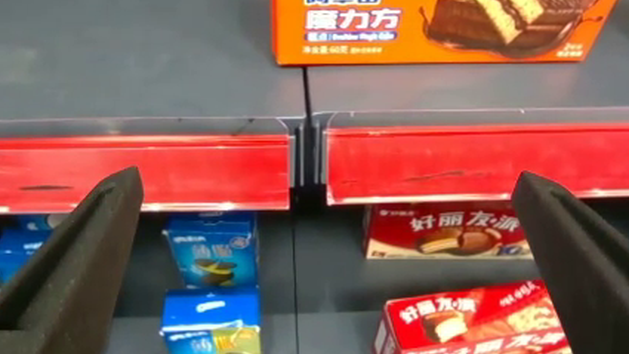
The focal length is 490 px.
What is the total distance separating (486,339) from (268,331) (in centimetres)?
25.7

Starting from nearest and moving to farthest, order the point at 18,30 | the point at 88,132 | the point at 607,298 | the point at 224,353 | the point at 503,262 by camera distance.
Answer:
the point at 607,298, the point at 88,132, the point at 18,30, the point at 224,353, the point at 503,262

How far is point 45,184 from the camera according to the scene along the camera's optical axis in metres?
0.25

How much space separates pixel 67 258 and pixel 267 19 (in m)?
0.26

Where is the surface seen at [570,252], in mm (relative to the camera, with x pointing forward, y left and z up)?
(101, -53, -16)

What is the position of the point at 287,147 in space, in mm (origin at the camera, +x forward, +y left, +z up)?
(249, 14, 15)

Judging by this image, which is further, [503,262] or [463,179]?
[503,262]

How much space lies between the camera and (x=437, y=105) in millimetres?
259

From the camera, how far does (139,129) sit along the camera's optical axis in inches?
9.81

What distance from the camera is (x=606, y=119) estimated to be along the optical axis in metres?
0.26

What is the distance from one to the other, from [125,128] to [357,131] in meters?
0.12

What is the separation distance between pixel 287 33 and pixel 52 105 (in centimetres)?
13.1

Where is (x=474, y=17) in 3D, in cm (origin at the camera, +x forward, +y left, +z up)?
(26.3, -8.5, 8.5)

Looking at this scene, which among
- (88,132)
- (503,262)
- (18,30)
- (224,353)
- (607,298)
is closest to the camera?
(607,298)

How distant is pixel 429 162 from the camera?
25.9cm

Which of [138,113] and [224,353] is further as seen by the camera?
[224,353]

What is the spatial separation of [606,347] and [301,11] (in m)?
0.21

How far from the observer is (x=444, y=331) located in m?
0.50

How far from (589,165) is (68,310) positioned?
0.27m

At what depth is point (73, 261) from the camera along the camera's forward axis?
0.279ft

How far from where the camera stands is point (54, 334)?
0.232 feet

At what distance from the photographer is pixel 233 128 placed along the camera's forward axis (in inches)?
9.84

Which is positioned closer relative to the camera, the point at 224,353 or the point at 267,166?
the point at 267,166
